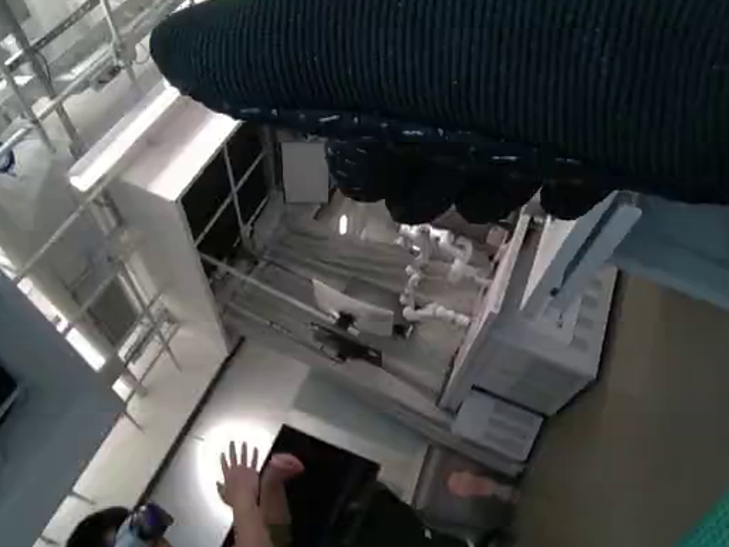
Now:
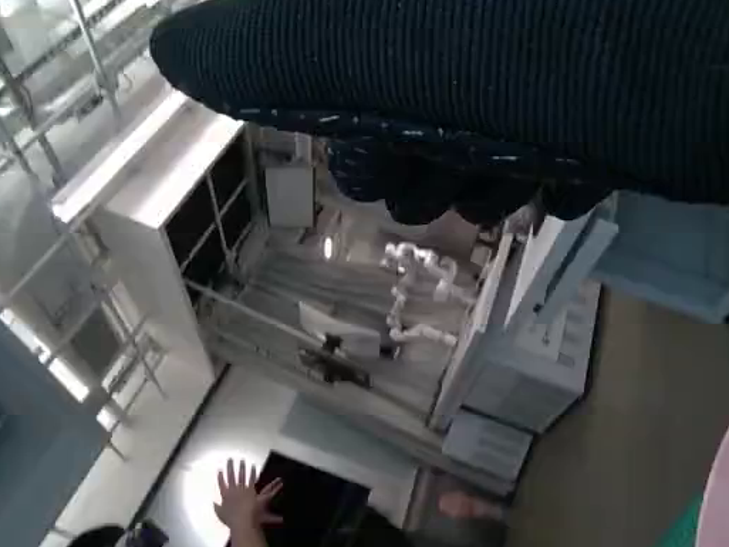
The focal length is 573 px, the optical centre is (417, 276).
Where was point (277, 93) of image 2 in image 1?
on the gripper
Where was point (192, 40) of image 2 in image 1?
on the gripper
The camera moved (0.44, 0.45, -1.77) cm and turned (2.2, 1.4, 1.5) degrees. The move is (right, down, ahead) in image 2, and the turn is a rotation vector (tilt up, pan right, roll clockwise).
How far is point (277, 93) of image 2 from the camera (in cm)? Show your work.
Same point in image 1: it moves with the camera, so can't triangulate
Depth by eye ≈ 8.7 cm
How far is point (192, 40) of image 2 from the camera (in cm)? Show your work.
Same point in image 1: it moves with the camera, so can't triangulate
Depth by eye ≈ 8.8 cm
